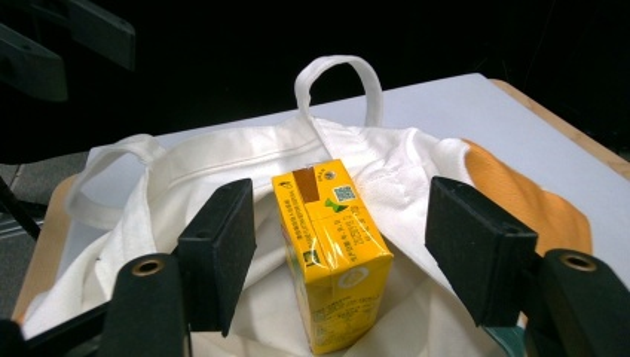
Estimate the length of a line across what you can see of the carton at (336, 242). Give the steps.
Actual size ≈ 10.7 cm
Opposite edges: (317, 163), (359, 337)
Size in the image = sqrt((359 - 317)^2 + (337 - 163)^2) = 179 px
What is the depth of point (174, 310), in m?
0.052
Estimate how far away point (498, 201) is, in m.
0.151
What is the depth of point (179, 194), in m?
0.233
